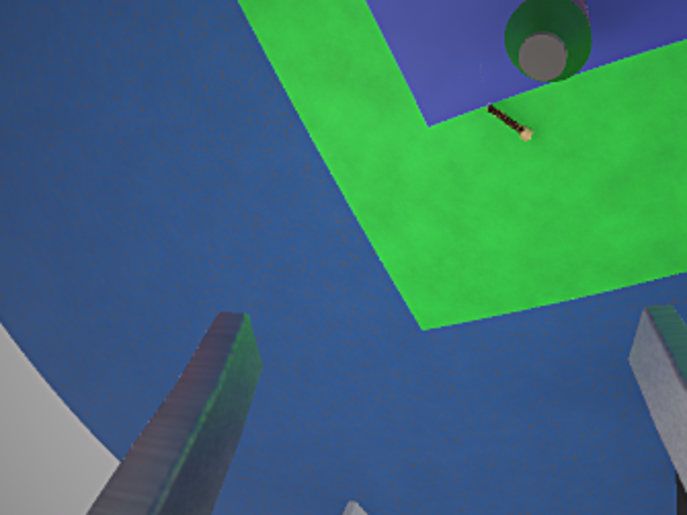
Out of point (400, 97) and the bottle at pixel (548, 48), which is closer in? Tell me briefly.
Closer: the bottle at pixel (548, 48)
Could you estimate how much farther point (58, 7) is from the camera than the bolt at pixel (513, 124)? Tell me briefly.
3.9 feet more distance.
What depth does the camera see point (107, 113) at? Answer in a sentence.
The depth is 6.1 feet.
